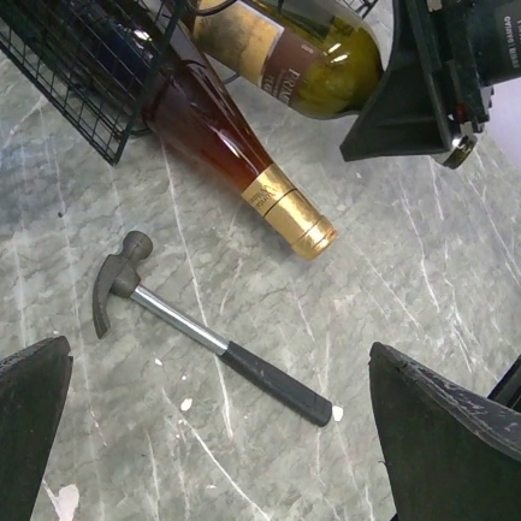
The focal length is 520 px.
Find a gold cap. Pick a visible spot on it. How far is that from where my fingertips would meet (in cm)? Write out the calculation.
Where the fingertips would meet: at (218, 353), depth ≈ 14.9 cm
Gold cap: at (280, 203), depth ≈ 32.5 cm
Ahead = object depth - fingertip depth = 32.5 - 14.9 = 17.6 cm
Right of the fingertips ≈ 3.2 cm
Down from the fingertips ≈ -7.2 cm
Distance = √(ahead² + right² + down²) = √(17.6² + 3.2² + (-7.2)²) = 19.3 cm
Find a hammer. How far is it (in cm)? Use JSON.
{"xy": [118, 282], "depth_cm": 29.0}
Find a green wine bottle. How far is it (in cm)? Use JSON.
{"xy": [295, 45], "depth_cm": 34.2}
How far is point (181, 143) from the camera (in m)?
0.327
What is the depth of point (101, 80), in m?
0.319
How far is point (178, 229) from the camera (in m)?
0.342
